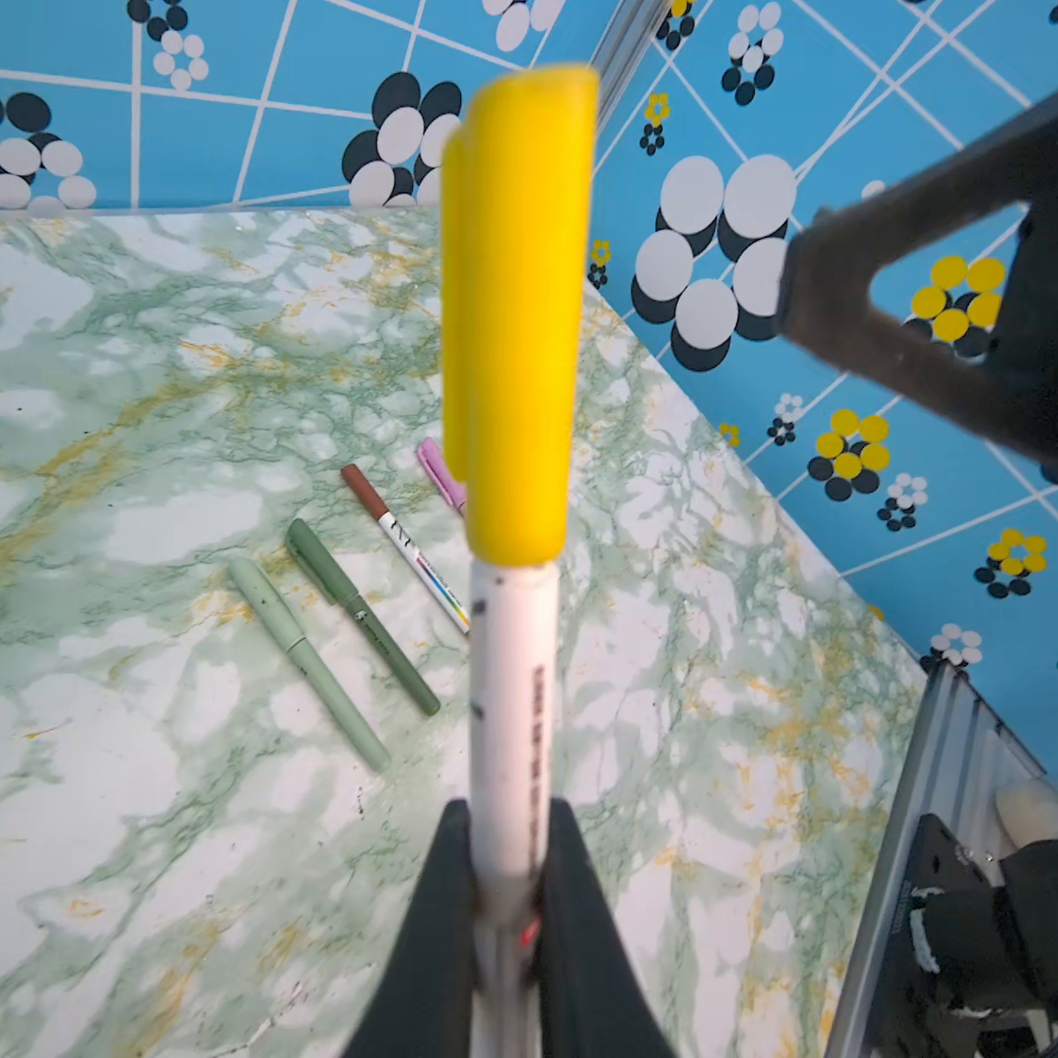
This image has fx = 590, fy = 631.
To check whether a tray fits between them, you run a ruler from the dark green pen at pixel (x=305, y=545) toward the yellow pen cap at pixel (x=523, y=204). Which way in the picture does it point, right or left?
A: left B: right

B

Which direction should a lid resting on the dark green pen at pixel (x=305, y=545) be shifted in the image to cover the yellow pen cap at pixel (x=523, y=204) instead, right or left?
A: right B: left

A

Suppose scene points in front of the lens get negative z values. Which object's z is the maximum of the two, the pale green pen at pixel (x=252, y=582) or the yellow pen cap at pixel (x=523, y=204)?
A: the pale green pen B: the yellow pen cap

B

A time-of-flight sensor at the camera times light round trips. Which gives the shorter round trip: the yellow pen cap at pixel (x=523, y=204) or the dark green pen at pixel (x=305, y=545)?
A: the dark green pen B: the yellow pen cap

B

